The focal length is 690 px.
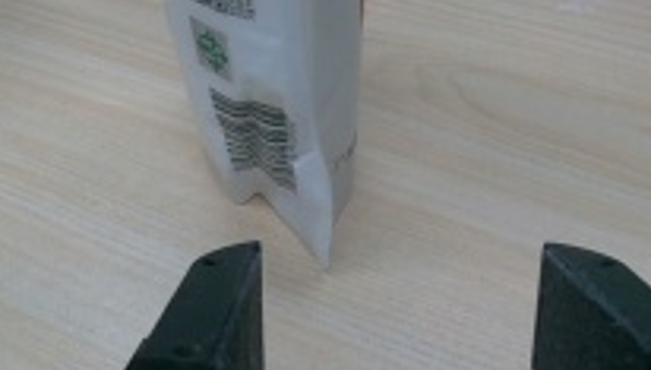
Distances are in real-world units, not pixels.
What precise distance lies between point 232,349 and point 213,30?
0.312ft

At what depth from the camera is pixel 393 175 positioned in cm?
21.4

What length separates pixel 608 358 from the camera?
7.6cm

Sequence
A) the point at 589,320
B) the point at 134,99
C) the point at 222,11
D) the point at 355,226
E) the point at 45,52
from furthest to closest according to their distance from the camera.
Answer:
the point at 45,52 → the point at 134,99 → the point at 355,226 → the point at 222,11 → the point at 589,320

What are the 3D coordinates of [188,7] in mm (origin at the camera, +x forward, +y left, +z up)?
(157, 30, 39)

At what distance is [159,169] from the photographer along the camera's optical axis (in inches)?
8.57

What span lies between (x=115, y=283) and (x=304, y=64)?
0.081 meters

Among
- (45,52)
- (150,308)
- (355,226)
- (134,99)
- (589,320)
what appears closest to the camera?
(589,320)

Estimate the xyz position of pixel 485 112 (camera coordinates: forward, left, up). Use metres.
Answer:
(0.237, -0.055, 0.025)

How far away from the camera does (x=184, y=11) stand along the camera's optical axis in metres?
0.159

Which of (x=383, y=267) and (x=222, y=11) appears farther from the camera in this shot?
(x=383, y=267)

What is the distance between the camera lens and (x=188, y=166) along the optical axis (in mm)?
218

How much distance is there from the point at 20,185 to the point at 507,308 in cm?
14.9

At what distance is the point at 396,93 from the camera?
0.803 ft

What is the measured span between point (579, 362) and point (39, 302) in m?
0.145

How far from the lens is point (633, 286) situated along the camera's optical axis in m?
0.083

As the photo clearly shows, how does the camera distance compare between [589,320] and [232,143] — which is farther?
[232,143]

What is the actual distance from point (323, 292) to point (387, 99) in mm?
87

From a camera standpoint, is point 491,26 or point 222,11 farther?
point 491,26

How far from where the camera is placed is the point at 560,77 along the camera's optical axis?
25.1 cm

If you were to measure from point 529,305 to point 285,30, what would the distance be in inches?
3.69

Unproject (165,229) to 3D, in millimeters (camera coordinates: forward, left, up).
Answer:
(199, 46, -13)

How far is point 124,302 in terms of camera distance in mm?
180
